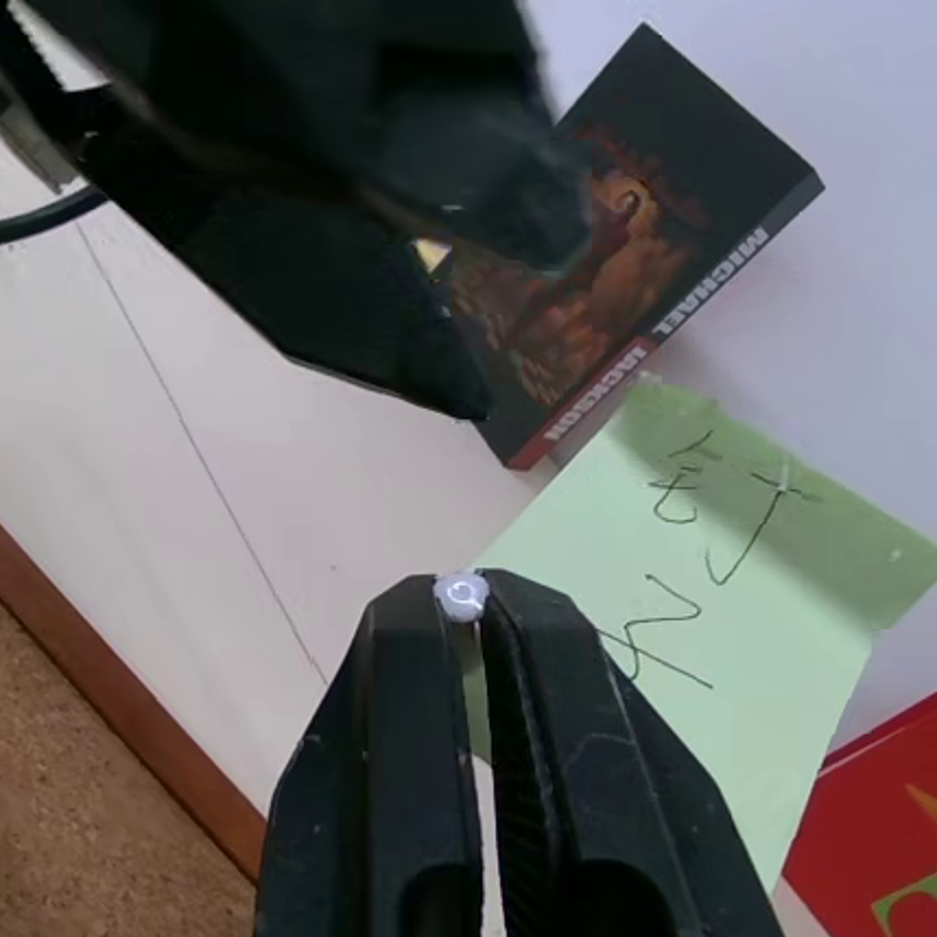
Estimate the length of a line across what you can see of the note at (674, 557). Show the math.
True size: about 5.7 cm
Edge pixels: (570, 464), (841, 708)
Size in the image = sqrt((841 - 570)^2 + (708 - 464)^2) = 365 px
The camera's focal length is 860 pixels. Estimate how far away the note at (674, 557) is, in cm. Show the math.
Depth = focal length * true size / size in the image = 860 * 5.7 / 365 = 13.4 cm
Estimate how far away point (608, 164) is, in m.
0.61
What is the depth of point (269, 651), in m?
0.32
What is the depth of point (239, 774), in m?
0.27
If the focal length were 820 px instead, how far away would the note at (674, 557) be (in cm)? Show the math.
Depth = focal length * true size / size in the image = 820 * 5.7 / 365 = 12.8 cm
